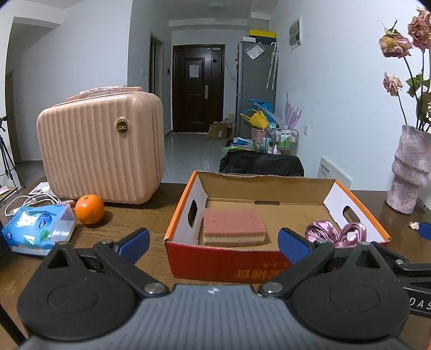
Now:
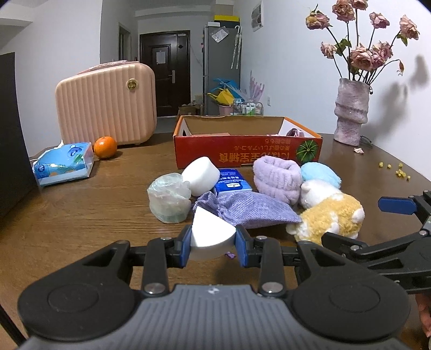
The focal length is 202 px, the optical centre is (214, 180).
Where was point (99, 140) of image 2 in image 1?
[81, 201]
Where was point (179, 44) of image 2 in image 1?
[214, 58]
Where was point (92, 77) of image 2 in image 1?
[73, 111]
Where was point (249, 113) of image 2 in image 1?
[283, 143]
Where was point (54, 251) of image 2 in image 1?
out of view
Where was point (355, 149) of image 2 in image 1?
[412, 224]
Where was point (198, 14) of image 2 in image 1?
[234, 28]
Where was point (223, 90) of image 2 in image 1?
[257, 111]
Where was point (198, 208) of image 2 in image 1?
out of view
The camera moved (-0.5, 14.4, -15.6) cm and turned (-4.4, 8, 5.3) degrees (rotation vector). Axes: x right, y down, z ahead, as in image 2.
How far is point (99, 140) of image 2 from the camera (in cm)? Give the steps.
Same point in image 1: (81, 201)
Lens distortion: too large to triangulate
Estimated depth ≈ 44.8 cm
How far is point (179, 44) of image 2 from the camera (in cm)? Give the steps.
Same point in image 1: (214, 58)
Lens distortion: too large to triangulate
Estimated depth ≈ 380.1 cm
